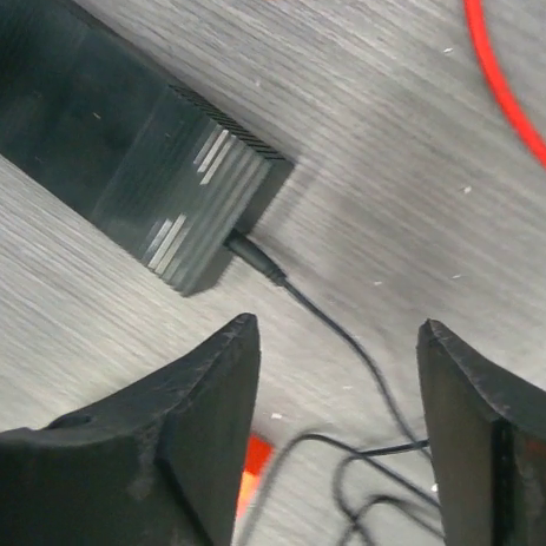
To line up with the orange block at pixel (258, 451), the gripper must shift left.
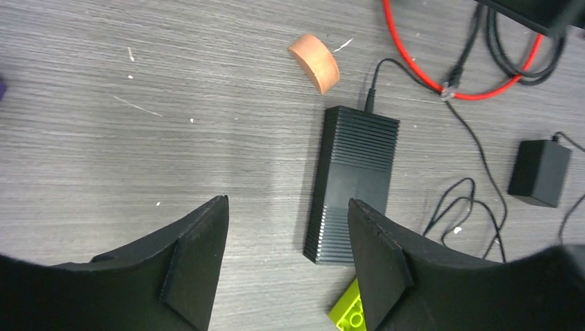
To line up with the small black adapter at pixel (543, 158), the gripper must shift right.
